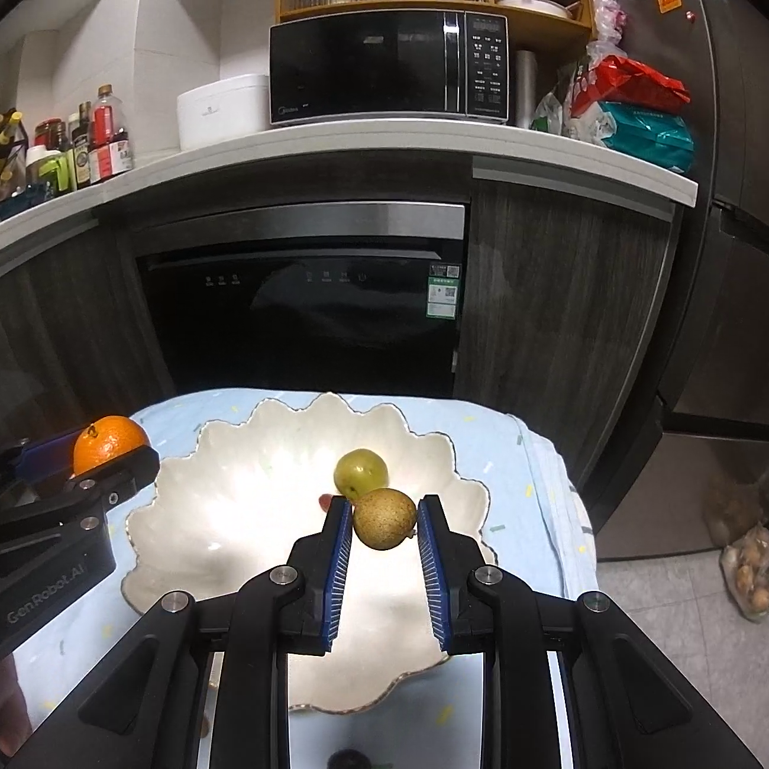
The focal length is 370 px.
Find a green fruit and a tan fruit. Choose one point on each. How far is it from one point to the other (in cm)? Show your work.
Green fruit: at (360, 471), depth ≈ 30.5 cm
Tan fruit: at (383, 513), depth ≈ 11.8 cm
Offset in the image plane ≈ 2.7 cm
Depth offset = 30.5 - 11.8 = 18.7 cm
Straight-line distance = √(offset in the image plane² + depth offset²) = √(2.7² + 18.7²) = 18.9 cm
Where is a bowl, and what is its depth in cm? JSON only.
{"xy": [229, 511], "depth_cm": 31.5}
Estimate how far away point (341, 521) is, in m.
0.104
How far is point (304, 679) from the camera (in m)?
0.189
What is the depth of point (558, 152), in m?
0.328
